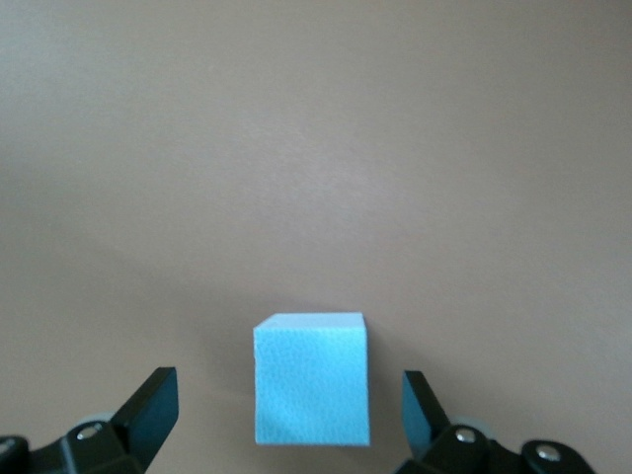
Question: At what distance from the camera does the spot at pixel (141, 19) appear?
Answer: About 28.4 centimeters

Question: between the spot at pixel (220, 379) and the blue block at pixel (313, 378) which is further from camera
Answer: The spot at pixel (220, 379)

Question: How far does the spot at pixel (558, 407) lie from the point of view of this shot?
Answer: About 24.2 centimeters

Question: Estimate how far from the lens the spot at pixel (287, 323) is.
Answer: About 21.1 centimeters

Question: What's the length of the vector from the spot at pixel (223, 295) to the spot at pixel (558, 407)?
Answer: About 23.0 centimeters

